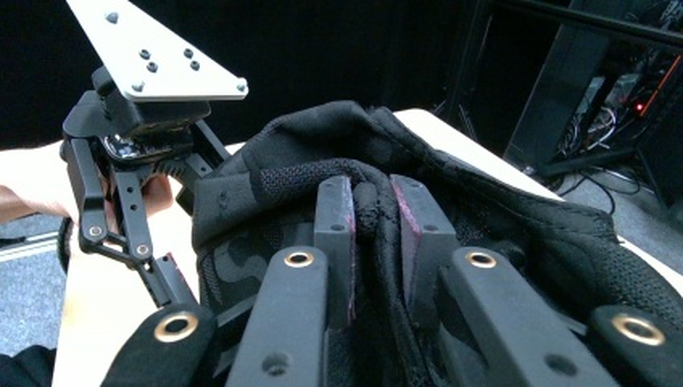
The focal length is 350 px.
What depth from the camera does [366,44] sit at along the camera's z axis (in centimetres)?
116.2

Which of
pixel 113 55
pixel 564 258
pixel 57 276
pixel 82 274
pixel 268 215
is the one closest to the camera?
pixel 564 258

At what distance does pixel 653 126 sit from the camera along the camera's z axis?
148.2 centimetres

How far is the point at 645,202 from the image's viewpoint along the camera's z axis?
144.8cm

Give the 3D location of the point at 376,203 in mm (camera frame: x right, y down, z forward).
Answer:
(10, 3, 98)

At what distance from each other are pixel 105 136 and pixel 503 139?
4.704 feet

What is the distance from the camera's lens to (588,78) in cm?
116.4

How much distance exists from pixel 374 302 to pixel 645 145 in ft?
6.40

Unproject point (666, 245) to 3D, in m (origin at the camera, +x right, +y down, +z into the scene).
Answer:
(1.176, 0.191, 1.259)

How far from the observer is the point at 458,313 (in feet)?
0.22

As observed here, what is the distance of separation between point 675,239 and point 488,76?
911 millimetres

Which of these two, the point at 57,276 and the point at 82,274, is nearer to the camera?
the point at 82,274

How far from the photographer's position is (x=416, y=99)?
4.545ft

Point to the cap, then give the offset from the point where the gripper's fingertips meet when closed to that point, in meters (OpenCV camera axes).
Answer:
(522, 234), offset (0.047, 0.006, -0.005)

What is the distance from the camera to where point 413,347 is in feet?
0.27

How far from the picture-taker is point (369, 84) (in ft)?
4.14

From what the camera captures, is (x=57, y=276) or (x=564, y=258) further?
(x=57, y=276)

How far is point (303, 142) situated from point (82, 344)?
1.029ft
